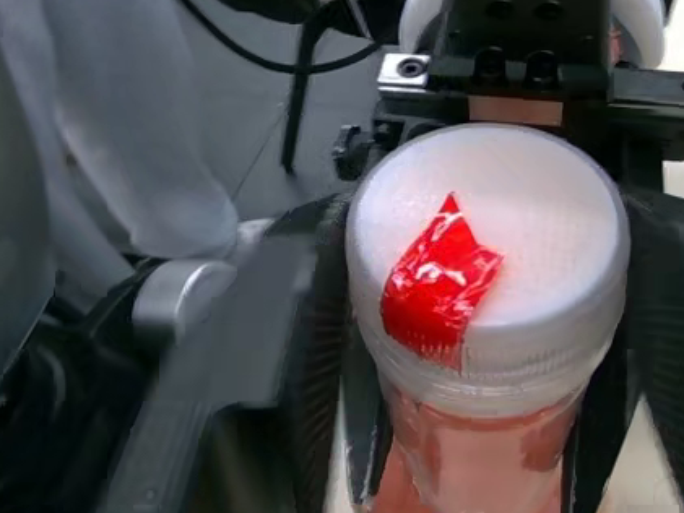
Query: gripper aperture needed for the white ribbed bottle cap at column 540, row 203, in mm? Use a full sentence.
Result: The breadth of the white ribbed bottle cap at column 540, row 203 is about 36 mm.
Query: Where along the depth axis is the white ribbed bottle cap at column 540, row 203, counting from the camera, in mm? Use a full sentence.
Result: Judging by eye, the white ribbed bottle cap at column 540, row 203 is 87 mm from the camera.
